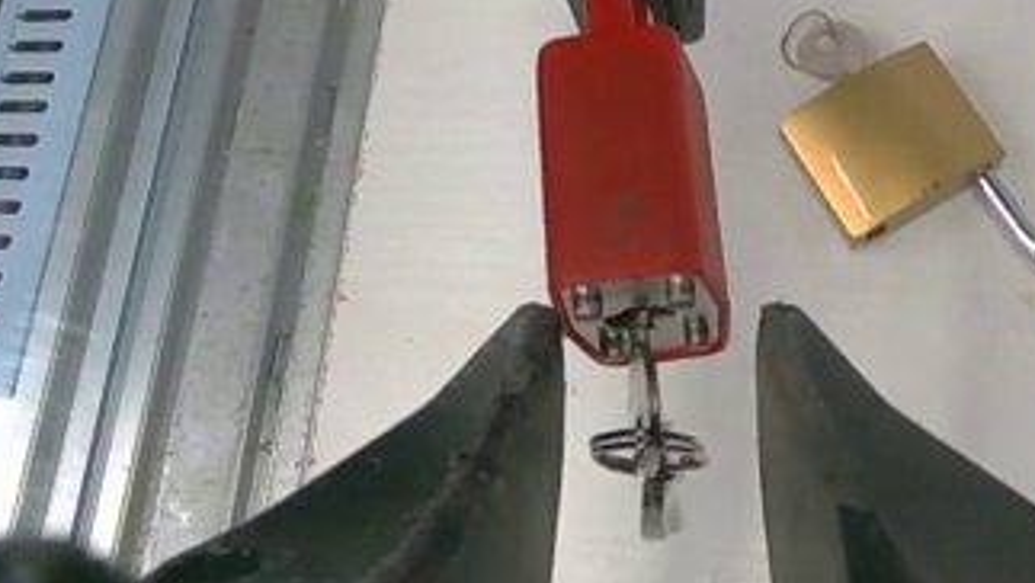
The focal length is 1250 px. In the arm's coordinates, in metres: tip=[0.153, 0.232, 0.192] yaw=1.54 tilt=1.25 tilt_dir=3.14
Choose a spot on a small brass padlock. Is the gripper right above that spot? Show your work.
Small brass padlock: pixel (895, 136)
Spot straight below the gripper: (662, 332)
Offset right in the picture ~ 0.044 m
Offset up in the picture ~ 0.093 m
Picture right, in the arm's axes = (cos(yaw), sin(yaw)) = (cos(1.54), sin(1.54)) = (0.031, 1.000)
Picture up, in the arm's axes = (-sin(yaw), cos(yaw)) = (-1.000, 0.031)
Move = offset right * picture right + offset up * picture up = 0.044 * (0.031, 1.000) + 0.093 * (-1.000, 0.031) = (-0.092, 0.047) m
Target = tip + move = (0.153, 0.232) + (-0.092, 0.047) = (0.061, 0.279) m
Distance to move = sqrt((-0.092)**2 + 0.047**2) = 0.103 m
Lined up (within 0.02 m)? 0.103 >= 0.02, so no
